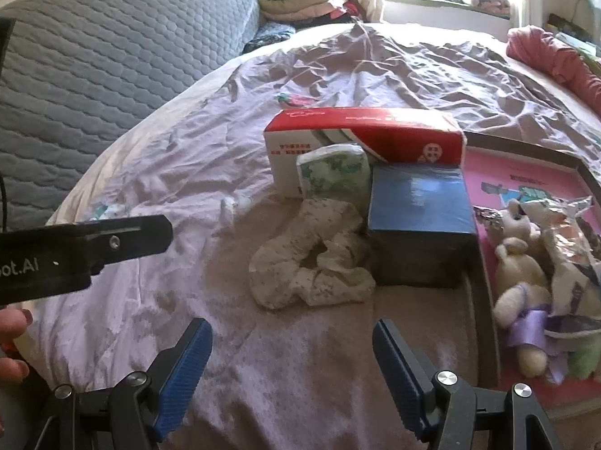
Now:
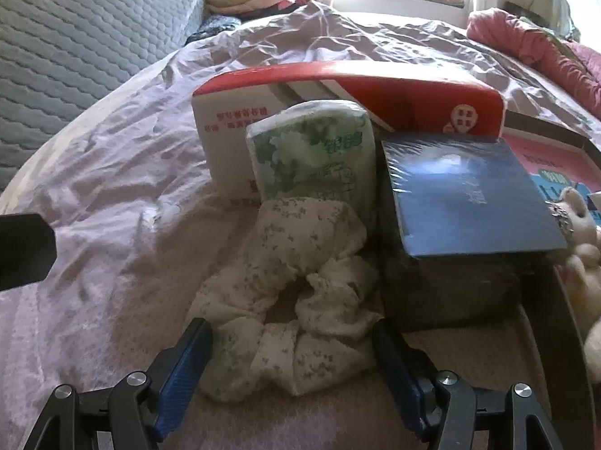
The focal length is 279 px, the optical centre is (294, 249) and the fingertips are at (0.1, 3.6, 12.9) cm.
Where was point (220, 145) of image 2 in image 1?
[280, 163]
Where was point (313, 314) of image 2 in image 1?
[324, 260]
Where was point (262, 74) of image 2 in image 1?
[307, 119]
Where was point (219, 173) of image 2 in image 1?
[279, 180]
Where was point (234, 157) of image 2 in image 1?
[289, 172]
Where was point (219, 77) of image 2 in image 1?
[280, 115]
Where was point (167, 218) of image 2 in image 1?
[242, 205]
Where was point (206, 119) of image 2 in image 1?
[273, 146]
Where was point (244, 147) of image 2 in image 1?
[295, 169]
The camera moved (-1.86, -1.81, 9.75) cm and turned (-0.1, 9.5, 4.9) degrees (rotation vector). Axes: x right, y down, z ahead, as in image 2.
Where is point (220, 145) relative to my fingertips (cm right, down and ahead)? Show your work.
In image 1: (280, 163)
Lens distortion: too large to triangulate
Depth ≈ 14.7 cm
Right of the camera ≈ -4.3 cm
Down from the camera ≈ -5.9 cm
From the fingertips = (right, down, depth) - fingertips = (-4.3, -5.9, 14.7) - (0.1, 3.6, 12.9) = (-4.4, -9.5, 1.8) cm
Between the fingers? no
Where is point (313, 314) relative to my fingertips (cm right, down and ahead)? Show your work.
In image 1: (324, 260)
Lens distortion: small
With the camera's turn undone = (324, 260) rotated by (0.1, -9.5, -4.9) degrees = (278, 259)
Parallax in y = 259 - 314 = -55 px
Pixels from centre = 259 - 249 = 10 px
Depth = (focal length * move down - pixels from centre * move ahead) / parallax = (279 * (-1.81) - 10 * 9.75) / (-55) = (-504.99 - 97.5) / (-55) = -602.49 / (-55) = 11.0 cm
Right of the camera = (x - centre x) * depth / focal length = (313 - 294) * 11.0 / 279 = 0.7 cm
Down from the camera = (y - centre y) * depth / focal length = (314 - 249) * 11.0 / 279 = 2.6 cm
From the fingertips = (right, down, depth) - fingertips = (0.7, 2.6, 11.0) - (0.1, 3.6, 12.9) = (0.6, -1.0, -1.9) cm
Between the fingers? maybe
